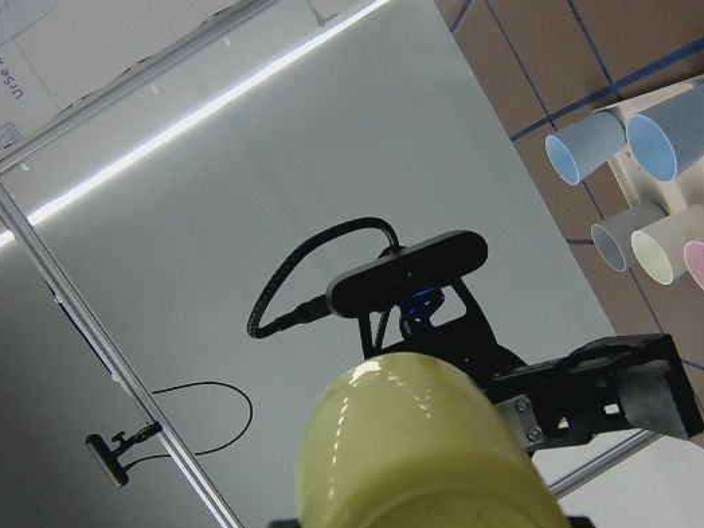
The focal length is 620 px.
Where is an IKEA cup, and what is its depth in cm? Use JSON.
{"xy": [582, 147], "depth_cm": 81.5}
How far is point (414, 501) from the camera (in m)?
0.12
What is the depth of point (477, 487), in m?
0.12
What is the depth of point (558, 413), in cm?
26.1
